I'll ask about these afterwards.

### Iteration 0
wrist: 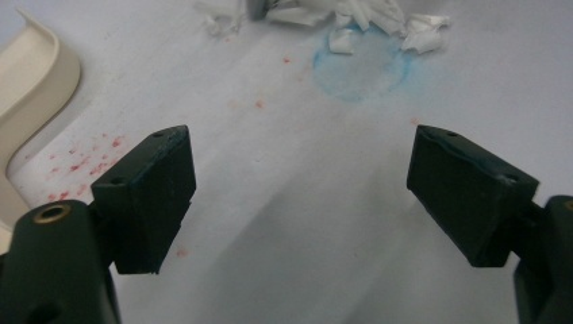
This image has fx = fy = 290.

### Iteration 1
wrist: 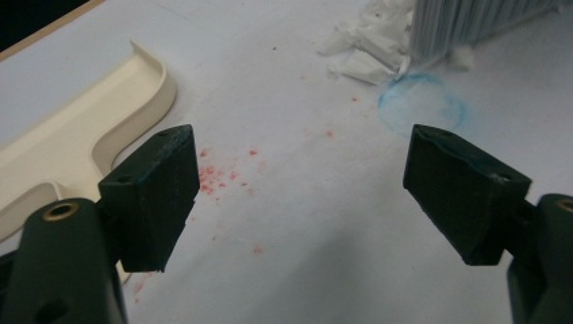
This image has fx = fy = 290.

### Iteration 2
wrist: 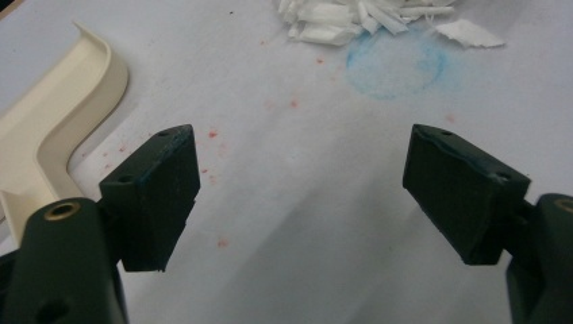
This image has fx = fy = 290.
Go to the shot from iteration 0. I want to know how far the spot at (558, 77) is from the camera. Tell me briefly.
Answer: About 0.118 m from the camera.
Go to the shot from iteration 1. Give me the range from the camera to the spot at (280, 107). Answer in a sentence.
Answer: I'd estimate 0.189 m.
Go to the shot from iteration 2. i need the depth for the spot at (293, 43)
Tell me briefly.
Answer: About 0.168 m from the camera.
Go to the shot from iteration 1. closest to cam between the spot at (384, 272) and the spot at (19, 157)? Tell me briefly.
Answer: Going with the spot at (384, 272).
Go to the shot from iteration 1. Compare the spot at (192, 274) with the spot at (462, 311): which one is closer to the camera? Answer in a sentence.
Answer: The closer one is the spot at (462, 311).
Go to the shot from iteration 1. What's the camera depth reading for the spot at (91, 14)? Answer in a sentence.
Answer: I'd say 0.347 m.
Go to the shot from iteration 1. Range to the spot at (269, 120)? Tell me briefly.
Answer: About 0.184 m from the camera.
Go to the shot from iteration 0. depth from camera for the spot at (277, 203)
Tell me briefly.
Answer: 0.119 m or so.
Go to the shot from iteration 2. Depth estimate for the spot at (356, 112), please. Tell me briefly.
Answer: About 0.137 m from the camera.
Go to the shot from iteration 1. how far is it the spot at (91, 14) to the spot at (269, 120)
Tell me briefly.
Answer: About 0.314 m, straight-line.
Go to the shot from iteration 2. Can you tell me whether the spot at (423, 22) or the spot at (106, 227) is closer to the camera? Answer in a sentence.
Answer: The nearer one is the spot at (106, 227).
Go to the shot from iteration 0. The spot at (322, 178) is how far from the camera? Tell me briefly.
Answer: Approximately 0.120 m.
